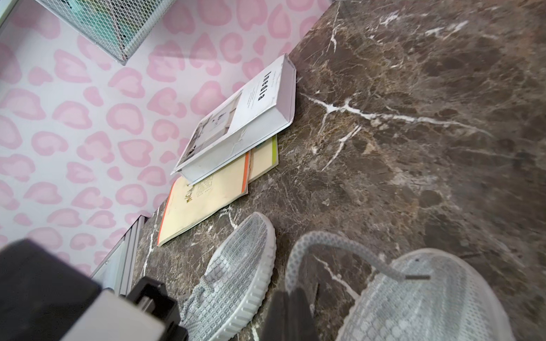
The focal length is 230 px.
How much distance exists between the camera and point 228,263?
288mm

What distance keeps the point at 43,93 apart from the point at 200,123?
0.962 feet

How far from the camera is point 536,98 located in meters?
0.177

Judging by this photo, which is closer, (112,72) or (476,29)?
(476,29)

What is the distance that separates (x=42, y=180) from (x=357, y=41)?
0.716 meters

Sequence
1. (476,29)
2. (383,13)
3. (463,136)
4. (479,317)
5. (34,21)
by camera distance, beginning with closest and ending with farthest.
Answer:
(479,317)
(463,136)
(476,29)
(383,13)
(34,21)

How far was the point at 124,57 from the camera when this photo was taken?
397 millimetres

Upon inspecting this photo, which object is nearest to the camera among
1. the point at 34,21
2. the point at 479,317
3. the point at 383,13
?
the point at 479,317

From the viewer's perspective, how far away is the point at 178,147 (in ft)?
2.010

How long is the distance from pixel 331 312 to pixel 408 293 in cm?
8.1

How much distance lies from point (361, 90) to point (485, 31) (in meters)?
0.134

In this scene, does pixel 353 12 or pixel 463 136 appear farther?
pixel 353 12

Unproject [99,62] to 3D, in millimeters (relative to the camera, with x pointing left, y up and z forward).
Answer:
(346, 201, 486)

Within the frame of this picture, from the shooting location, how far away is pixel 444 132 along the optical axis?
0.214 m

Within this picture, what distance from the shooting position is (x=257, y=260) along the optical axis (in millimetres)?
257

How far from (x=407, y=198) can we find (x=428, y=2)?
0.279 meters

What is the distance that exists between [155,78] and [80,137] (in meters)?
0.206

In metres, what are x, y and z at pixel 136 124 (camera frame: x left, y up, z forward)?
(0.315, 0.099, 0.558)

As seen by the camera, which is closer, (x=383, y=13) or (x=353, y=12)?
(x=383, y=13)

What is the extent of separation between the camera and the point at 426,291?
0.140 meters

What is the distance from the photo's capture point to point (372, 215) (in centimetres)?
22.3

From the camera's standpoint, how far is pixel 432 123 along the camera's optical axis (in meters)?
0.226

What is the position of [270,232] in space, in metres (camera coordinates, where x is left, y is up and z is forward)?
(0.002, -0.067, 0.273)
